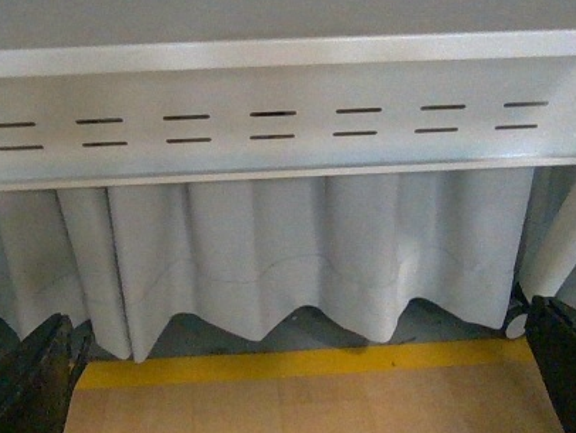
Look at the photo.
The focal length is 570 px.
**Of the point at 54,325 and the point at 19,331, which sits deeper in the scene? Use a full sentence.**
For the point at 54,325 versus the point at 19,331, the deeper object is the point at 19,331.

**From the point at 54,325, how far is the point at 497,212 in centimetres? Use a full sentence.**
The distance from the point at 54,325 to the point at 497,212 is 72.0 cm.

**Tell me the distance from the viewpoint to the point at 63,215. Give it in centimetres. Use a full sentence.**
The distance between the camera and the point at 63,215 comes out to 69.8 cm.

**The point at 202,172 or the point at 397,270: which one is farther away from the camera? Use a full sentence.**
Ranking the point at 202,172 and the point at 397,270 by depth, the farther comes out as the point at 397,270.

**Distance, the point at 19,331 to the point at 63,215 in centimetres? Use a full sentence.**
The estimated distance from the point at 63,215 to the point at 19,331 is 19.7 cm.

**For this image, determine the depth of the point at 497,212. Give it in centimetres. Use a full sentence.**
The range from the camera to the point at 497,212 is 74.2 cm.

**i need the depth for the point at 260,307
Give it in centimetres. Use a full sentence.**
Judging by eye, the point at 260,307 is 75.4 cm from the camera.

